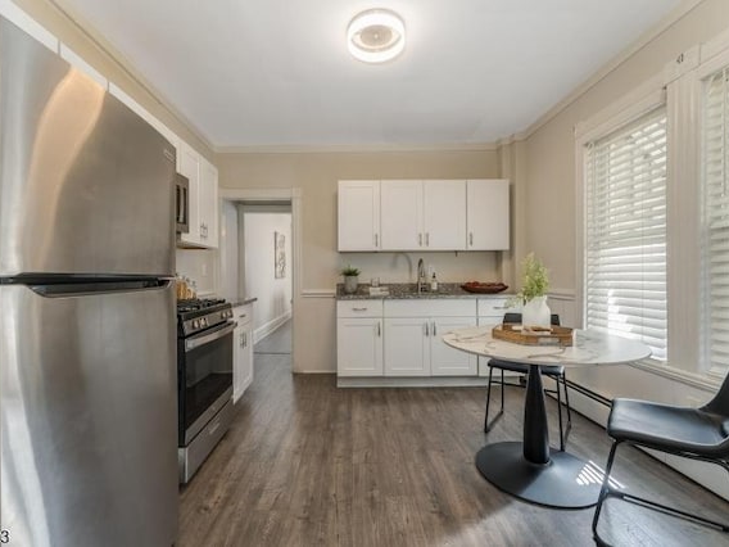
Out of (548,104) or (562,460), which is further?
(548,104)

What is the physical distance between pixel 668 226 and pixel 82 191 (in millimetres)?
2785

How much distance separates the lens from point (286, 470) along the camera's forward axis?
210 cm

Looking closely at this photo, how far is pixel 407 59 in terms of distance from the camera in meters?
2.51

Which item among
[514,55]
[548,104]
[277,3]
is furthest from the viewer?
[548,104]

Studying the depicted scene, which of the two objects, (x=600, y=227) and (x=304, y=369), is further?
(x=304, y=369)

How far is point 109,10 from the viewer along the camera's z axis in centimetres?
197

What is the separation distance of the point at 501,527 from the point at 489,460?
541 mm

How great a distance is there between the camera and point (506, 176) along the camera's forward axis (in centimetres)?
405

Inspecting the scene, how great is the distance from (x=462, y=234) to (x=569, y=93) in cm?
151

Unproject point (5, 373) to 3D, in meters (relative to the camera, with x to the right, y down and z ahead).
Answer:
(-0.70, 0.19, 0.69)

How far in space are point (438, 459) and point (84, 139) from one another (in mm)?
2304

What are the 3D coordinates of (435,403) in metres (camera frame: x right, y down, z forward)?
(0.61, 1.13, 3.22)

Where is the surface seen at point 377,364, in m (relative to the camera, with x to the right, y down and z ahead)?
(0.13, 0.89, 3.63)

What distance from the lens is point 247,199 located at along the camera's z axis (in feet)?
13.7

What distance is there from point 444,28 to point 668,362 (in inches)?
93.1

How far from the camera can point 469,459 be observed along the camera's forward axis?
7.40 feet

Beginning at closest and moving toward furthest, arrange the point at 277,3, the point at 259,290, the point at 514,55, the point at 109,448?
the point at 109,448
the point at 277,3
the point at 514,55
the point at 259,290

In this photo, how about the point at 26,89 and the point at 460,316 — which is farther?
the point at 460,316

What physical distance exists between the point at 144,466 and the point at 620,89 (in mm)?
3395

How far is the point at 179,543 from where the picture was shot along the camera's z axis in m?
1.54

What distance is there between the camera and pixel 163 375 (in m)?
1.24

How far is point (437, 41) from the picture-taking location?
91.2 inches
